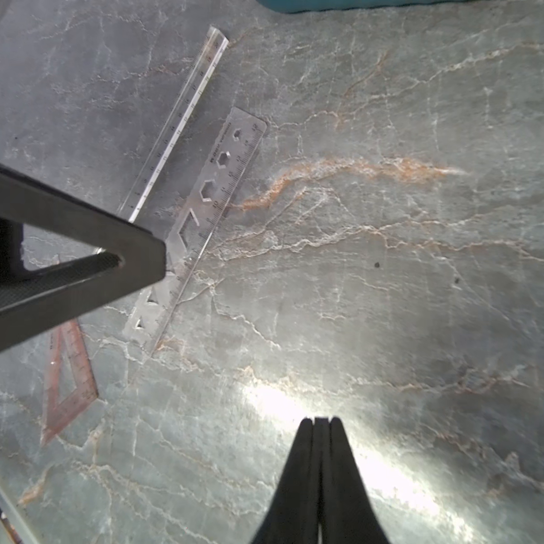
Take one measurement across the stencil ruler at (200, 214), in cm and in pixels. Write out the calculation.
Actual span ≈ 15.6 cm
Edge pixels: (137, 341), (250, 114)
Span in the image = sqrt((250 - 137)^2 + (341 - 114)^2) = 254 px
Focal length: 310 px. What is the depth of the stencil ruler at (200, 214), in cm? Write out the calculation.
Distance = focal length * actual span / span in the image = 310 * 15.6 / 254 = 19.0 cm
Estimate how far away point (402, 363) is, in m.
0.139
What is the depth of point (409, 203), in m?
0.147
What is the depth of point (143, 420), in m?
0.192
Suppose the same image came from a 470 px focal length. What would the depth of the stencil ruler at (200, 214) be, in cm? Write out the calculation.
Distance = focal length * actual span / span in the image = 470 * 15.6 / 254 = 28.9 cm
